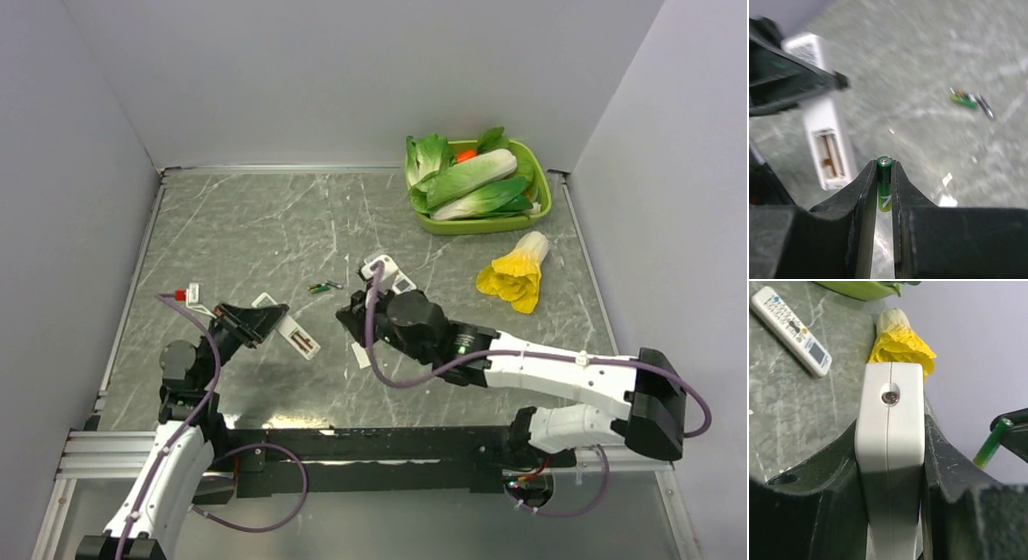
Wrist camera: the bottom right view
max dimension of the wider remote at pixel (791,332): 13.0cm
